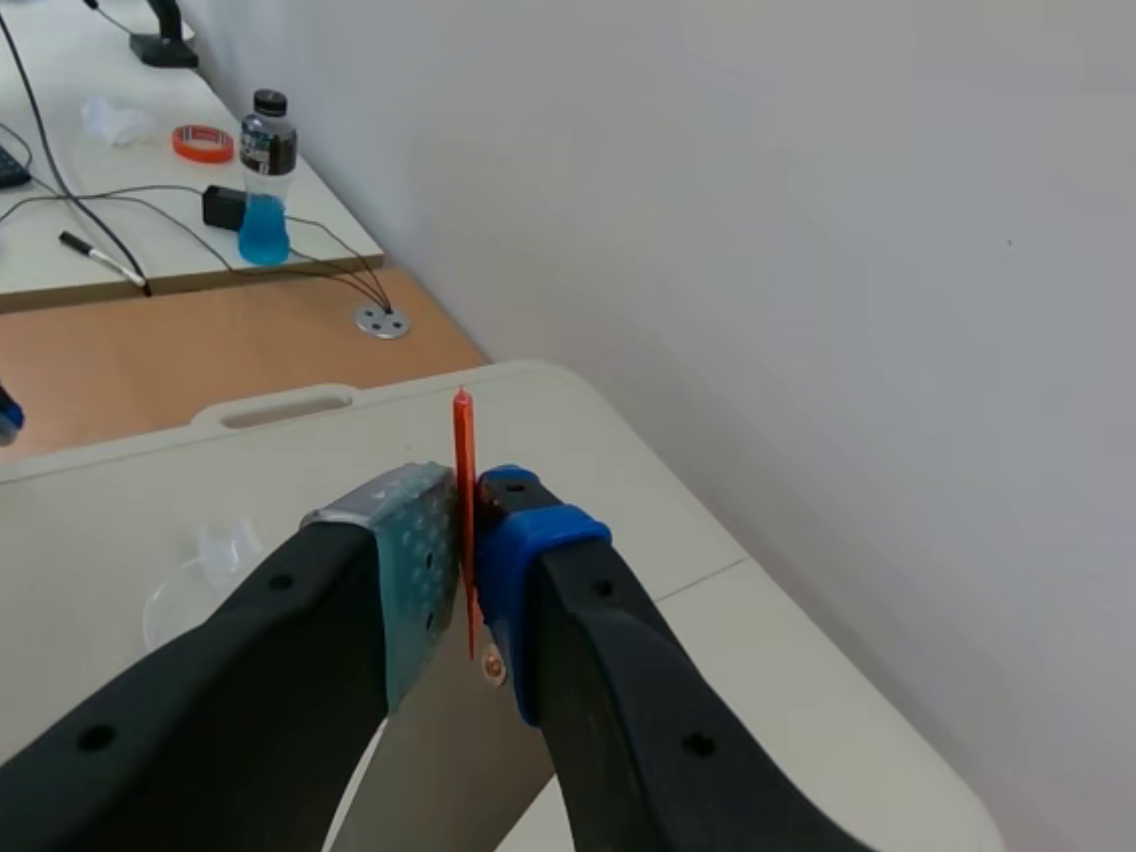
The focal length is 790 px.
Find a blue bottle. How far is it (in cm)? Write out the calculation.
Pixel: (268, 146)
Opposite edges: (268, 91), (268, 264)
Size in the image = 264 - 91 = 173 px
Actual size ≈ 22.5 cm
Depth = focal length × actual size / size in the image = 790 × 22.5 / 173 = 102.7 cm
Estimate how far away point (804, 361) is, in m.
0.700
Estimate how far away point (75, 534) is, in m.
0.480
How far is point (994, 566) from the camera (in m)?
0.614
